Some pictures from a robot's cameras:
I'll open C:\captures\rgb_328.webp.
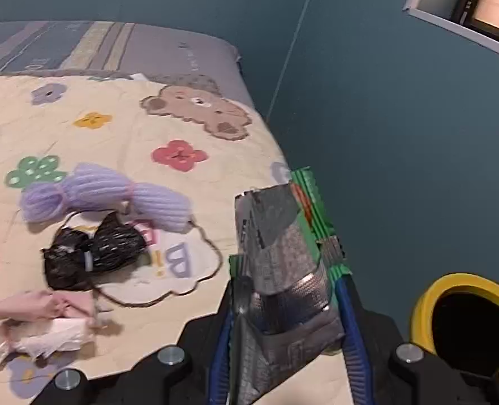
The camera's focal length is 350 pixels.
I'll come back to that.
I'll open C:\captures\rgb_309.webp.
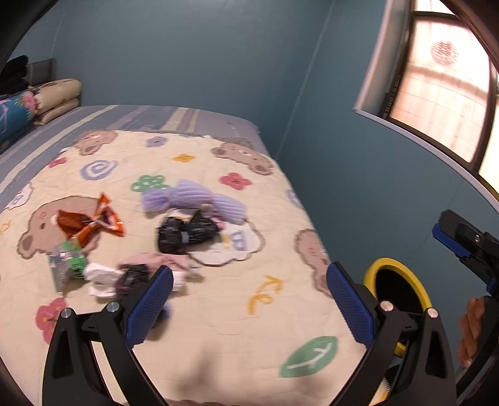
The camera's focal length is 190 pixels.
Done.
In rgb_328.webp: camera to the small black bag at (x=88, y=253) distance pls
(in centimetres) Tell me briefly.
That's 33.4 cm.

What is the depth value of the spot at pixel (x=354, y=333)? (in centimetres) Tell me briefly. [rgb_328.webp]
Around 8.4 cm.

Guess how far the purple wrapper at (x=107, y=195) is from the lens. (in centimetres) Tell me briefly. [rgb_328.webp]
The depth is 38.3 cm.

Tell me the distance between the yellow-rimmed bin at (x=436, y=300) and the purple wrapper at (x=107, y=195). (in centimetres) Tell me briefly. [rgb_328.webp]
Straight line: 41.8 cm.

